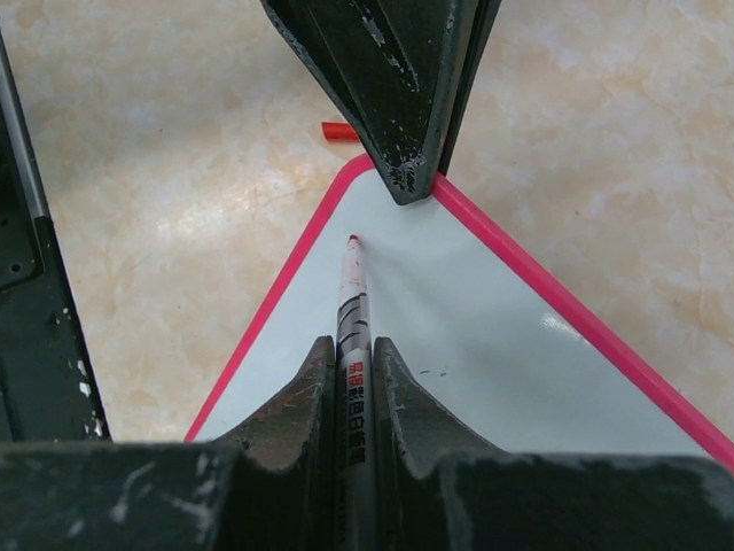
Q: From where the camera sits, does point (117, 392) lie nearer than point (384, 170)? (Y/N)
A: N
Q: Can you tell how much farther the camera is from point (398, 334) than from point (395, 448)? (Unit: centimetres) Use a full sentence.
A: The distance from the camera to point (398, 334) exceeds that to point (395, 448) by 12.7 centimeters.
Q: Is point (126, 150) farther from the camera than point (302, 269), or is it the other way around? Use a full sentence.
A: From the camera's viewpoint, the farther of point (126, 150) and point (302, 269) is point (126, 150).
Q: I'd like the distance from the camera to point (680, 364). (Unit: centimetres) Use a full sentence.
A: The picture puts point (680, 364) at a depth of 36.6 centimeters.
